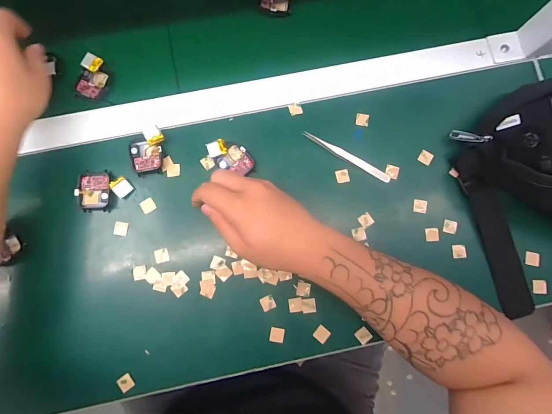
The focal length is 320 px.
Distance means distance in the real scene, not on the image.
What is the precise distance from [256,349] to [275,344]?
0.021 meters

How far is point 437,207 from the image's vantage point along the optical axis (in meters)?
0.383

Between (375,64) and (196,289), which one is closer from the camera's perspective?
(196,289)

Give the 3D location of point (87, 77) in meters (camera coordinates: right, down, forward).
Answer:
(-0.233, -0.160, 0.391)

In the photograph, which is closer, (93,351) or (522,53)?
(93,351)

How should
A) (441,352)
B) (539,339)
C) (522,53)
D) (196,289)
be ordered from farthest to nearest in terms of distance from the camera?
1. (539,339)
2. (522,53)
3. (196,289)
4. (441,352)

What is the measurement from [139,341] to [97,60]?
33.7cm

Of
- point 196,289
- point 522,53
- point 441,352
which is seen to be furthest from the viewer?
point 522,53

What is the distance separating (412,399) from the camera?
3.298 feet

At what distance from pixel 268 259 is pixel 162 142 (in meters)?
0.194

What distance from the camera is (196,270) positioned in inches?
14.46

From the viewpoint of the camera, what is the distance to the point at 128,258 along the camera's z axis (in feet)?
1.212

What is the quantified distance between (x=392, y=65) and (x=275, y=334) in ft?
1.192

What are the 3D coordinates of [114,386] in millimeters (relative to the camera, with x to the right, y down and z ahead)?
(-179, 198, 350)

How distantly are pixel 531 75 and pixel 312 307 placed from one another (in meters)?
0.411

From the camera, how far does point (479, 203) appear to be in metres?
0.376

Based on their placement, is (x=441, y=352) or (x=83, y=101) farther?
(x=83, y=101)

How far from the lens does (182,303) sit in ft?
1.186

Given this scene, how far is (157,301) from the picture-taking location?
360 millimetres

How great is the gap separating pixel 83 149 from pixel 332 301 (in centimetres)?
34.8

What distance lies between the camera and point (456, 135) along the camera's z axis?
15.18 inches

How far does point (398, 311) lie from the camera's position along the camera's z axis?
0.301 meters

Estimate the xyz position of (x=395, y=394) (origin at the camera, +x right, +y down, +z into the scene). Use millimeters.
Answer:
(395, 621, 1045)
